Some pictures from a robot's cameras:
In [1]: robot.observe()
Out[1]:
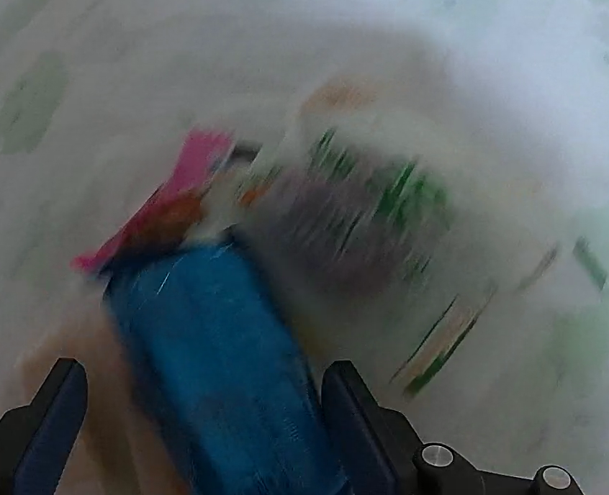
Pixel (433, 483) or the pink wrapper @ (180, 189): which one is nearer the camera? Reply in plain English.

Checking pixel (433, 483) against the pink wrapper @ (180, 189), the one with less depth is pixel (433, 483).

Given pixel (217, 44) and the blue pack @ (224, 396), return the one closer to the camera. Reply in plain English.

Measured from the camera, the closer of pixel (217, 44) and the blue pack @ (224, 396) is the blue pack @ (224, 396).

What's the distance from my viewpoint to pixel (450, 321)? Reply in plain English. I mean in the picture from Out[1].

The camera's distance to pixel (450, 321) comes out to 12.1 centimetres.

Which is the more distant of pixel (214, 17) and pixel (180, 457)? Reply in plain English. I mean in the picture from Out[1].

Between pixel (214, 17) and pixel (180, 457), the object deeper in the scene is pixel (214, 17).

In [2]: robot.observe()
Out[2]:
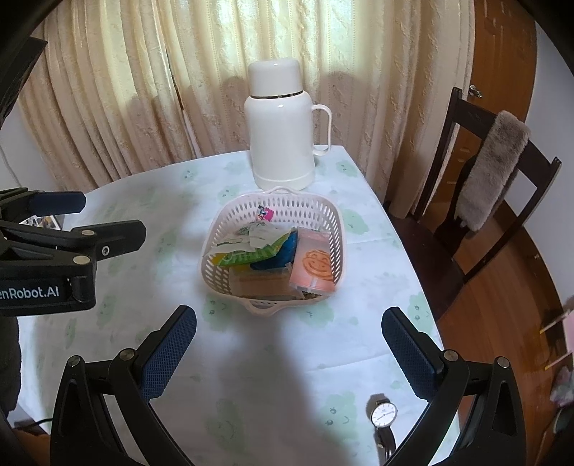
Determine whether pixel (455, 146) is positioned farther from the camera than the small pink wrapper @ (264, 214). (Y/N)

Y.

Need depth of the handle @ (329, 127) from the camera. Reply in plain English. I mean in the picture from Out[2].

The camera is separated from the handle @ (329, 127) by 33.9 centimetres.

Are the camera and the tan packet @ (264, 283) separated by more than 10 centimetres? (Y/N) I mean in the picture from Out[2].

Y.

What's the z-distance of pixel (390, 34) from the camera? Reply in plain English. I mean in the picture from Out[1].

The camera is separated from pixel (390, 34) by 18.9 centimetres.

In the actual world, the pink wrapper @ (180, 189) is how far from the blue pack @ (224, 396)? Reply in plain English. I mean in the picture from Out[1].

The actual distance between the pink wrapper @ (180, 189) and the blue pack @ (224, 396) is close to 6.0 centimetres.

